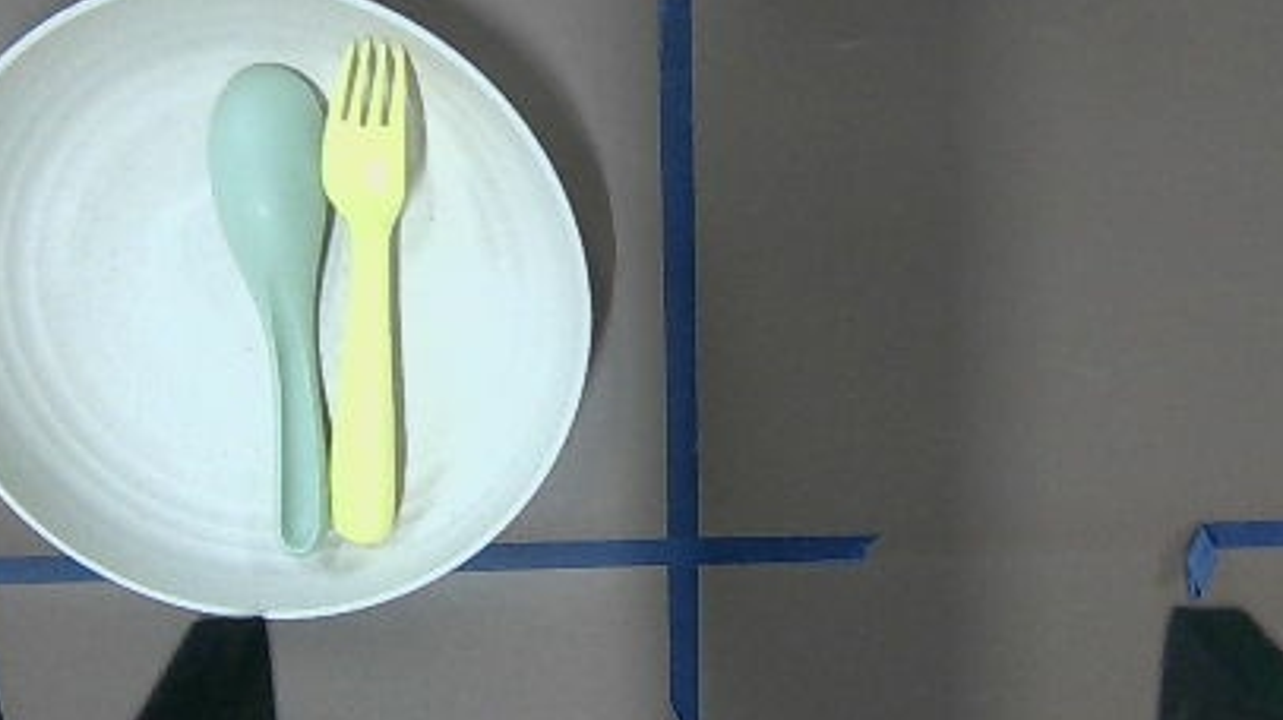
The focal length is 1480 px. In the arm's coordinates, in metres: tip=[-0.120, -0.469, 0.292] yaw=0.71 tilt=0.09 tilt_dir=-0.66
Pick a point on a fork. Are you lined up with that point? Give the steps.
Fork: pixel (368, 108)
Spot straight below the gripper: (649, 136)
Offset right in the picture ≈ -0.082 m
Offset up in the picture ≈ 0.012 m
Picture right, in the arm's axes = (cos(yaw), sin(yaw)) = (cos(0.71), sin(0.71)) = (0.758, 0.652)
Picture up, in the arm's axes = (-sin(yaw), cos(yaw)) = (-0.652, 0.758)
Move = offset right · picture right + offset up · picture up = -0.082 · (0.758, 0.652) + 0.012 · (-0.652, 0.758) = (-0.070, -0.044) m
New position = tip + move = (-0.120, -0.469) + (-0.070, -0.044) = (-0.190, -0.513) m
Length of the move = √((-0.070)² + (-0.044)²) = 0.083 m
Lined up (within 0.02 m)? 0.083 ≥ 0.02, so no
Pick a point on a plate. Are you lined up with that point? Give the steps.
Plate: pixel (86, 320)
Spot straight below the gripper: (649, 136)
Offset right in the picture ≈ -0.175 m
Offset up in the picture ≈ -0.055 m
Picture right, in the arm's axes = (cos(yaw), sin(yaw)) = (cos(0.71), sin(0.71)) = (0.758, 0.652)
Picture up, in the arm's axes = (-sin(yaw), cos(yaw)) = (-0.652, 0.758)
Move = offset right · picture right + offset up · picture up = -0.175 · (0.758, 0.652) + (-0.055) · (-0.652, 0.758) = (-0.097, -0.156) m
New position = tip + move = (-0.120, -0.469) + (-0.097, -0.156) = (-0.217, -0.625) m
Length of the move = √((-0.097)² + (-0.156)²) = 0.184 m
Lined up (within 0.02 m)? 0.184 ≥ 0.02, so no
